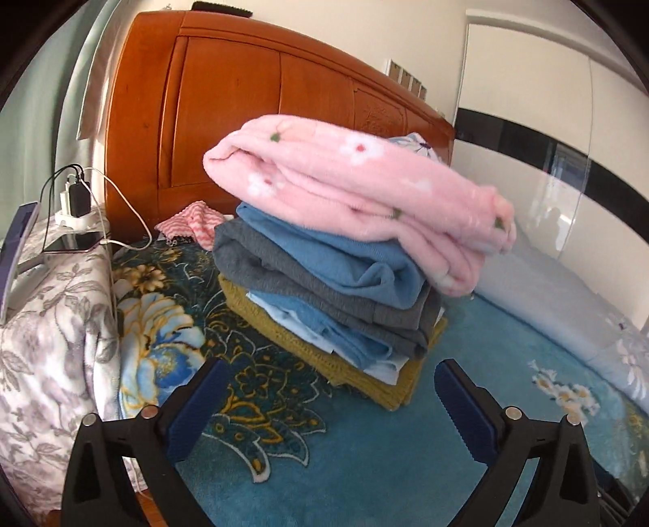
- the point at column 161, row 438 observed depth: 0.05 m
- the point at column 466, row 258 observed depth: 0.18 m
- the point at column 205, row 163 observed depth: 0.22 m
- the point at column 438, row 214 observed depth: 0.16 m
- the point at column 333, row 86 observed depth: 0.59 m
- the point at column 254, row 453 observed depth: 0.17 m
